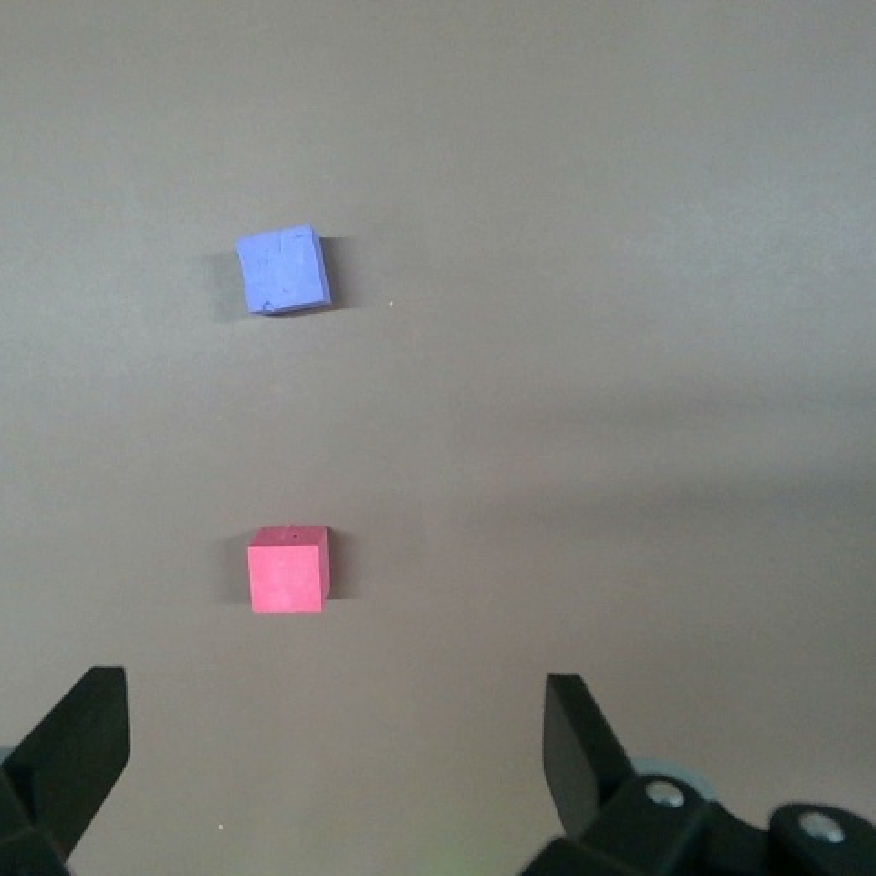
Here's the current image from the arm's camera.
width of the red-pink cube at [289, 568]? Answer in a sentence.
The width across the red-pink cube at [289, 568] works out to 68 mm.
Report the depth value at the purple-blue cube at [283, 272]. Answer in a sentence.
From the look of it, the purple-blue cube at [283, 272] is 557 mm from the camera.
